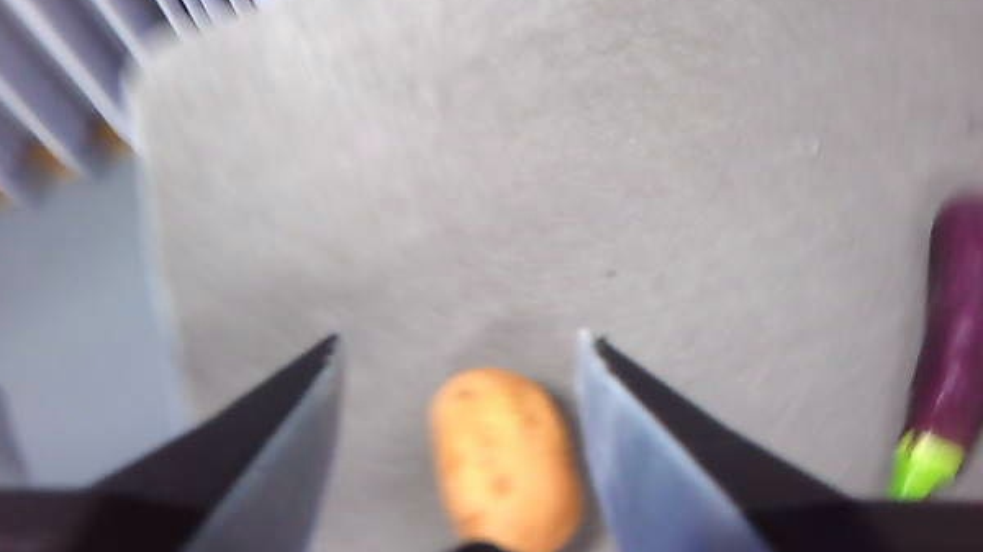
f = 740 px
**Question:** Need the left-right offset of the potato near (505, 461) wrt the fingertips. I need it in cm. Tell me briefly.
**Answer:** 1.6cm right.

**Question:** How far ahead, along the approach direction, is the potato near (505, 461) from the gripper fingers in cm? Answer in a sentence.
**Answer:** That'd be 15.7cm.

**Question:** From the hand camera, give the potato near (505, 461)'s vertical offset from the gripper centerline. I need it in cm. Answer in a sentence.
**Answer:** It's 15.7cm down.

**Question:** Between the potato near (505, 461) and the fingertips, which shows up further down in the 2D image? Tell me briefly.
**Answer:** In the 2D image, the potato near (505, 461) appears further down.

